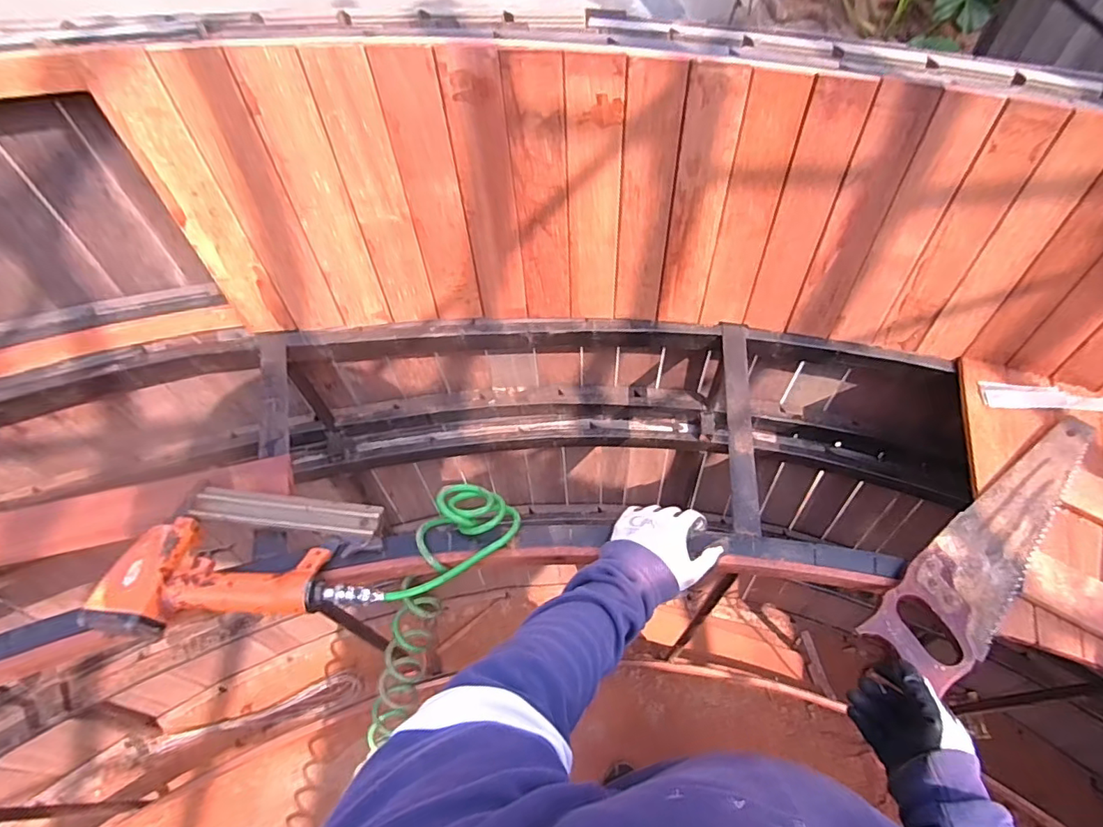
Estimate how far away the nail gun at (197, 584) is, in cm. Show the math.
Endpoints: (105, 573), (379, 532)
Actual span ≈ 29.9 cm
Apparent span = √((379 − 105)² + (573 − 532)²) = 277 px
Focal length ≈ 550 px
Distance from the camera = focal length × actual span ÷ apparent span = 550 × 29.9 ÷ 277 = 59.4 cm
